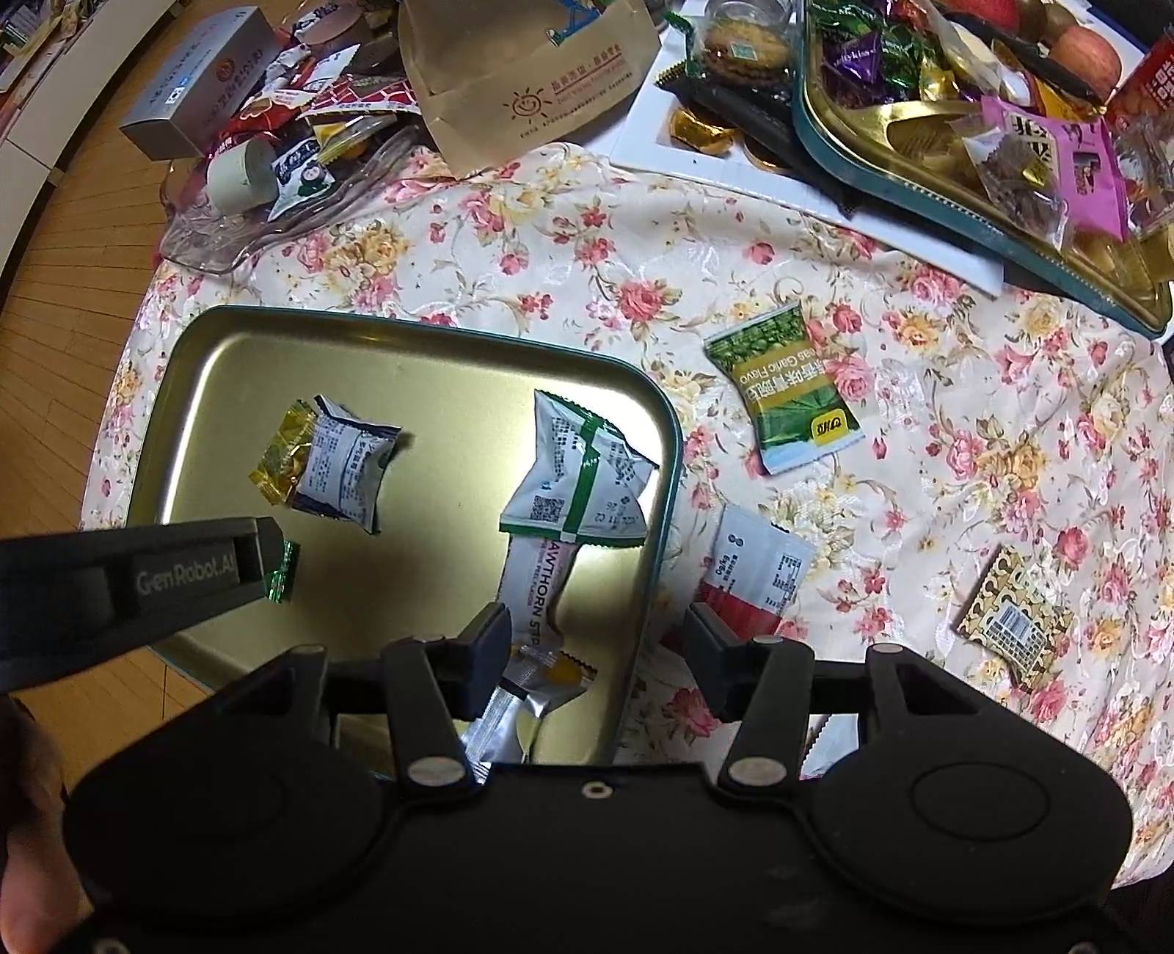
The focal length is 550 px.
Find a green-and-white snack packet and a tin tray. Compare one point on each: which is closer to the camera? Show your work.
Green-and-white snack packet: at (580, 492), depth ≈ 21.8 cm
Tin tray: at (458, 392), depth ≈ 25.9 cm
Compare the depths: 21.8 < 25.9
Answer: green-and-white snack packet
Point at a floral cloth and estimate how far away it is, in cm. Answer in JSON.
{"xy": [1017, 422], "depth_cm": 22.9}
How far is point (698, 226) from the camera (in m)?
0.246
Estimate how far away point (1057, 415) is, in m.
0.225
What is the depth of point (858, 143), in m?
0.196
